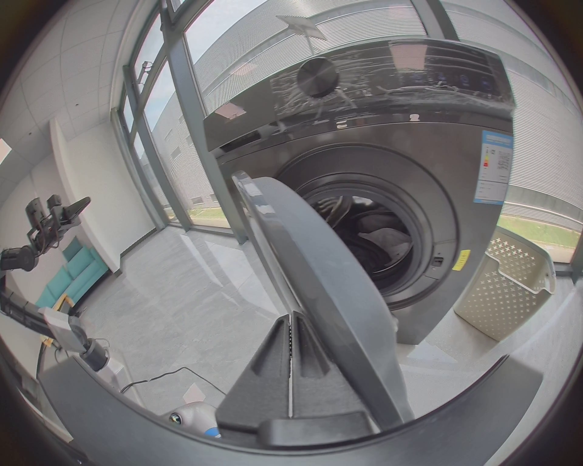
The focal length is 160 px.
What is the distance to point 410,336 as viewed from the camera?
415mm

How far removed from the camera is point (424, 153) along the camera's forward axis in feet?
0.545

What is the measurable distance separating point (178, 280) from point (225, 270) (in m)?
0.538

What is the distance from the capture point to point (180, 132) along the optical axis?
1266 millimetres

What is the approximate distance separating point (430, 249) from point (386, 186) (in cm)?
15.8

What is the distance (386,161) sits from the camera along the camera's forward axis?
0.668 ft

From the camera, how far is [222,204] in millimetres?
1264

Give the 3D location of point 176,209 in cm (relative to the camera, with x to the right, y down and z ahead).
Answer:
(-178.8, -35.9, 212.0)

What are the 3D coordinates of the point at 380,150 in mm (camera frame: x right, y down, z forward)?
(131, -121, 198)

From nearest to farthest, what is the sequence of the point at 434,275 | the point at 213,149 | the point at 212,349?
the point at 434,275, the point at 213,149, the point at 212,349

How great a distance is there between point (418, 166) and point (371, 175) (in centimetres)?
7.6

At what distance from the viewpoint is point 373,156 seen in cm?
20.9

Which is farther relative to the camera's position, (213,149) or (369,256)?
(369,256)

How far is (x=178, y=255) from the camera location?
1.669 m

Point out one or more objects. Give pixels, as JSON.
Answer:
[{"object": "drum", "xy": [341, 208]}, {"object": "teal sofa", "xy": [76, 270]}]

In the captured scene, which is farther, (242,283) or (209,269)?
(209,269)

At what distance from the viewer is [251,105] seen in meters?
0.235

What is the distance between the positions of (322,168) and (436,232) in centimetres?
23.8
